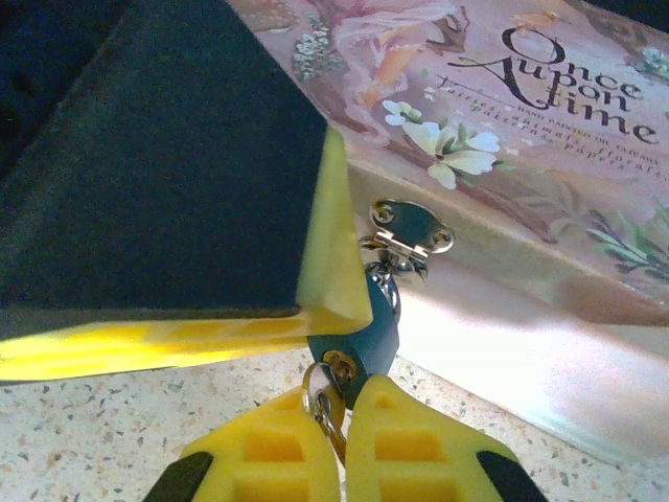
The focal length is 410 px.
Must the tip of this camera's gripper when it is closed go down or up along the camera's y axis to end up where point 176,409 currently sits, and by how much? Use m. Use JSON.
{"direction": "down", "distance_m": 0.018}

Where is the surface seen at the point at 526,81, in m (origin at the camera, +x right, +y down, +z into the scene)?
(0.067, -0.061, 0.142)

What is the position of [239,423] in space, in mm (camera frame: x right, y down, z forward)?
(-17, 30, 73)

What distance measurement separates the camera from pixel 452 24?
0.158 m

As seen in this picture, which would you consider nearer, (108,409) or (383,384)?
(383,384)

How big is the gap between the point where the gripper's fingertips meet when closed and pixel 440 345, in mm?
63

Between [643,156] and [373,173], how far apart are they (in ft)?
0.304

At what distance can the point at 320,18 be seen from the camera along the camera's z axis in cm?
14.1

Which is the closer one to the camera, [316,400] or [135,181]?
[135,181]

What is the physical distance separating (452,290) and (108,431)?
0.119 m

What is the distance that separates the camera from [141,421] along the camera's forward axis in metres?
0.136

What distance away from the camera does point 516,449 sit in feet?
0.506

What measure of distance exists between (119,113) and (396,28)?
0.429 feet

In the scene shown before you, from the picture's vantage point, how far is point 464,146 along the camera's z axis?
0.375 ft

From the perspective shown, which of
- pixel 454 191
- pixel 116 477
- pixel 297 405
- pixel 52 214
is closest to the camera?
pixel 52 214

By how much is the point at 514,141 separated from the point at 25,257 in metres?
0.121

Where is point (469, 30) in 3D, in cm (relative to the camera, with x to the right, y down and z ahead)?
(5.2, -8.7, 15.7)

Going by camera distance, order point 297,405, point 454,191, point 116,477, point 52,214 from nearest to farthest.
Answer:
1. point 52,214
2. point 297,405
3. point 454,191
4. point 116,477

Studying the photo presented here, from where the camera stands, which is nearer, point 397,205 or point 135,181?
point 135,181

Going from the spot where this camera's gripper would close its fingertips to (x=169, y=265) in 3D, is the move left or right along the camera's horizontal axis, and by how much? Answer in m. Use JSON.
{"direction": "left", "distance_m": 0.019}

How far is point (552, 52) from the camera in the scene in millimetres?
160

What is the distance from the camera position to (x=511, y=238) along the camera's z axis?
0.098 metres

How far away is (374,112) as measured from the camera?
4.55 inches

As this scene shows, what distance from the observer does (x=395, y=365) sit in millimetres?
164

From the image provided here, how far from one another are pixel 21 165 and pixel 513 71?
15.2 cm

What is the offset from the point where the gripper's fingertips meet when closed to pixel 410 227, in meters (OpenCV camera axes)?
(0.018, -0.042, 0.013)

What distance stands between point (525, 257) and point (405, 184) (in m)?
0.035
